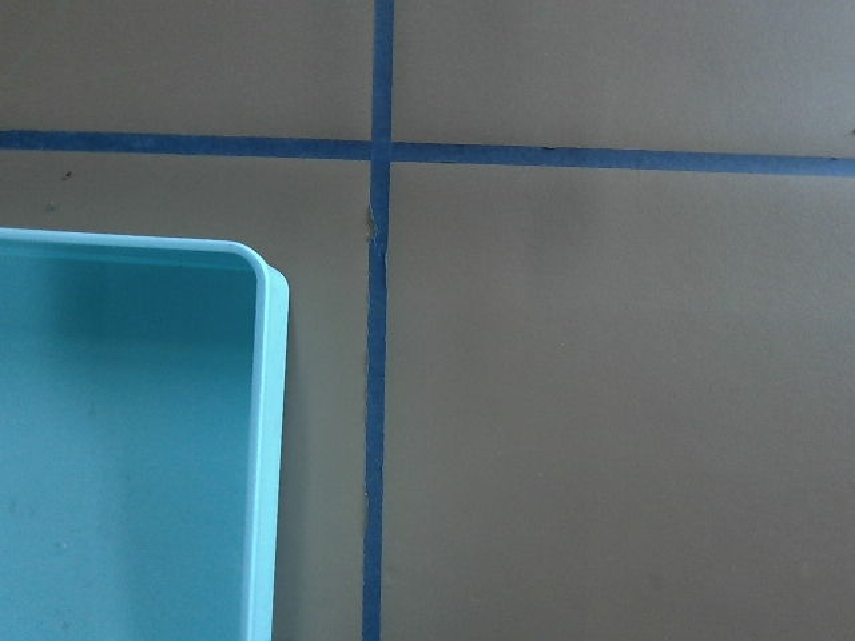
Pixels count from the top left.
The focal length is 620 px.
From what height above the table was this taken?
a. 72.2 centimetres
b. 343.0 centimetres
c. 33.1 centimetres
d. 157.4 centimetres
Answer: c
